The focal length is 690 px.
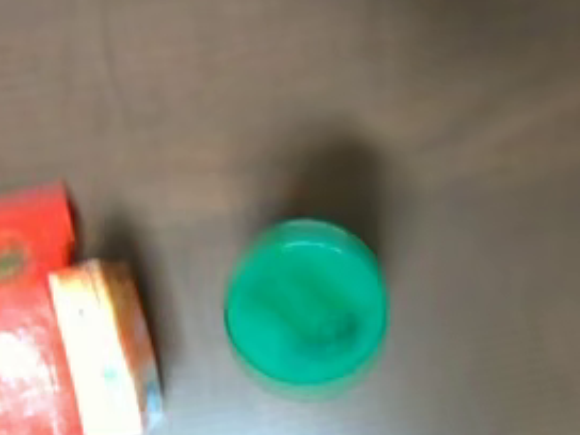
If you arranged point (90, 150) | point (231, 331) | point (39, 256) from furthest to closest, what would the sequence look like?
point (90, 150) > point (39, 256) > point (231, 331)

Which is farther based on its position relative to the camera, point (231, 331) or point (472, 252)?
point (472, 252)

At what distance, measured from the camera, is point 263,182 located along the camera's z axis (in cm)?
35.9

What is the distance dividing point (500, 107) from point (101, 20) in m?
0.210

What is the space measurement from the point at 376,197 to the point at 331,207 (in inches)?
0.92

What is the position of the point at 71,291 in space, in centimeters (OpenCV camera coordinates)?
(-9.7, 3.3, 30.7)

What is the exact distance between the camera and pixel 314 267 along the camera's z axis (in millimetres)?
263

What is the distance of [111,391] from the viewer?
11.98 inches

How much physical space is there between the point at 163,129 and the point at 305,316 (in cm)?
14.8

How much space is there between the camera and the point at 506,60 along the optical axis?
35.8cm

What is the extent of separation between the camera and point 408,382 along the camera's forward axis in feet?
1.141

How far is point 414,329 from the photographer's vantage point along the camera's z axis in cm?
35.0

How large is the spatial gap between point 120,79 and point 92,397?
0.163 metres

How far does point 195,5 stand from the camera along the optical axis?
368mm

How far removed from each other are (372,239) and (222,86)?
110 millimetres

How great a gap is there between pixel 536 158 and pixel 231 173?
0.511ft

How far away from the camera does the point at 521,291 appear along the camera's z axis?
34.9cm

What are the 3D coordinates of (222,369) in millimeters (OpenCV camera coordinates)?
(-34, 79, 353)

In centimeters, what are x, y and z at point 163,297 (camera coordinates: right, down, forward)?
(-6.5, 4.2, 35.7)

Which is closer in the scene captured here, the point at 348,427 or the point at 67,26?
the point at 348,427

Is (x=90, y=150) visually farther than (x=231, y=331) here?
Yes

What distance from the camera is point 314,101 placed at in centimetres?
36.1

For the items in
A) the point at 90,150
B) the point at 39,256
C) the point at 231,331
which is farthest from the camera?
the point at 90,150
